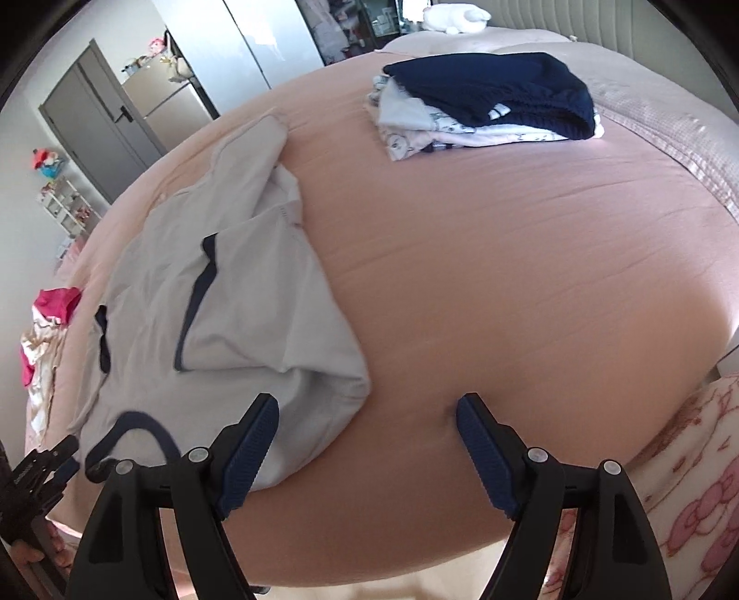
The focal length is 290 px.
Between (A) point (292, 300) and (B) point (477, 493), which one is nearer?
(B) point (477, 493)

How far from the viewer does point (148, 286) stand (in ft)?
0.705

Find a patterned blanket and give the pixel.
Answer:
[693,508]

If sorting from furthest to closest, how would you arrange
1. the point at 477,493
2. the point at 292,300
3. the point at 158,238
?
the point at 158,238 → the point at 292,300 → the point at 477,493

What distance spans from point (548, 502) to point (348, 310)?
0.427 ft

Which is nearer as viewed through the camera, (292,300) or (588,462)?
(588,462)

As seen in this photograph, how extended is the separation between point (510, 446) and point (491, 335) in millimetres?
61

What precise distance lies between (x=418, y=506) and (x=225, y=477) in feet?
0.265

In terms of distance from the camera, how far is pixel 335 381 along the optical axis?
0.428 ft

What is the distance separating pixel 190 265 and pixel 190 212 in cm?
10.6

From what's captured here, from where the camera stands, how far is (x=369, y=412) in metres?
0.127

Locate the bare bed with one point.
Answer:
(508, 277)

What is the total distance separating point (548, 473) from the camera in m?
0.060

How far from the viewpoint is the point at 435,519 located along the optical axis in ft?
0.317

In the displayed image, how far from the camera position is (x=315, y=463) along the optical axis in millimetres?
122

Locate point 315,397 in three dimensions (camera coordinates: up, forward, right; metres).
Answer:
(-0.037, 0.131, -0.025)

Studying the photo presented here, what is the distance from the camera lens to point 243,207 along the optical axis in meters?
0.212

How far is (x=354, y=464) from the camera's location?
117 millimetres

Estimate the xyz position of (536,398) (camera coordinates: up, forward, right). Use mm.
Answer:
(-35, 107, 75)
